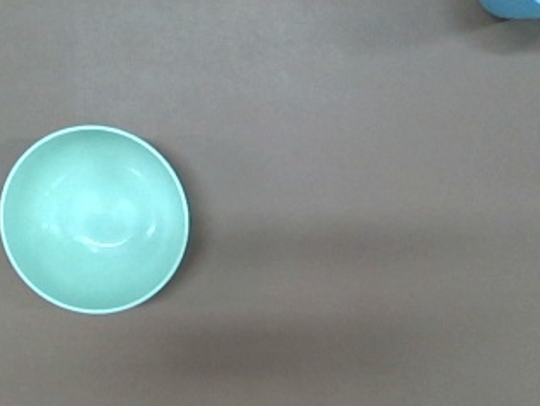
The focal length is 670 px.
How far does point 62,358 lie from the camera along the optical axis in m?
0.532

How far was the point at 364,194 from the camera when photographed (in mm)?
525

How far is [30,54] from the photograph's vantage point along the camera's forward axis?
503 mm

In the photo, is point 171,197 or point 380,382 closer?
point 171,197

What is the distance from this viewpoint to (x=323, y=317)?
0.536m

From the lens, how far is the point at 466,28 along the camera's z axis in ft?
1.685

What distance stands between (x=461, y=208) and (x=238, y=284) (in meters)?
0.183

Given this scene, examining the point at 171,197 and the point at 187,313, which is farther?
the point at 187,313

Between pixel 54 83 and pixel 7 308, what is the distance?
0.184 metres

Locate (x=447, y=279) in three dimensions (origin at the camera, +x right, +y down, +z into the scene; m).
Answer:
(0.139, 0.061, 0.536)

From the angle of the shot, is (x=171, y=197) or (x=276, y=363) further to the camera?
(x=276, y=363)

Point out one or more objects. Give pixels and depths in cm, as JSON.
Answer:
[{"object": "pale green bowl", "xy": [94, 220], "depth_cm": 50.9}]

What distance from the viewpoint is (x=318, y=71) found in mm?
513

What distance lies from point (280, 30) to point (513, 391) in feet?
1.124

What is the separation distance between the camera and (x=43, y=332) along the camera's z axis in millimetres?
530

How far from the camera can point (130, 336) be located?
53.3 centimetres

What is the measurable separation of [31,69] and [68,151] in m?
0.075

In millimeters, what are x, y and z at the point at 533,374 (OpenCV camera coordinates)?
(213, 139, 548)
